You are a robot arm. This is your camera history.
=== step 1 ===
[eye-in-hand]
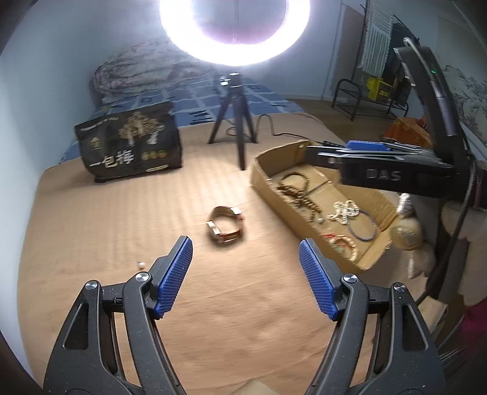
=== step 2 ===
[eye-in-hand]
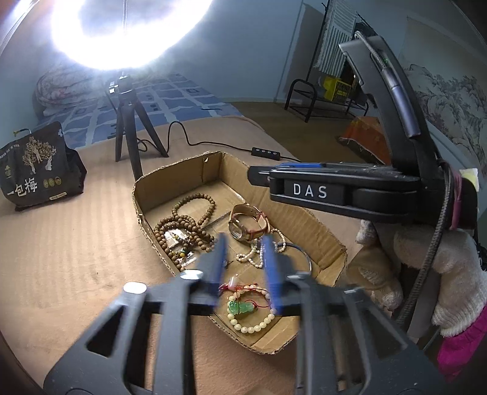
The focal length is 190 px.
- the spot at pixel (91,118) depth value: 50.5 cm
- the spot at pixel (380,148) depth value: 119.4 cm
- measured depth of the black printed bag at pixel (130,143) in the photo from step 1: 32.7 cm
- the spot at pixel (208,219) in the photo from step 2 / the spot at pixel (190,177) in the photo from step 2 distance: 7.8 cm
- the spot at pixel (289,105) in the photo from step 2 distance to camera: 196.5 cm
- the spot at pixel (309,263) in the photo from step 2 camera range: 24.4 cm
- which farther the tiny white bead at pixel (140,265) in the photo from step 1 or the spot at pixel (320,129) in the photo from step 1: the spot at pixel (320,129) in the photo from step 1
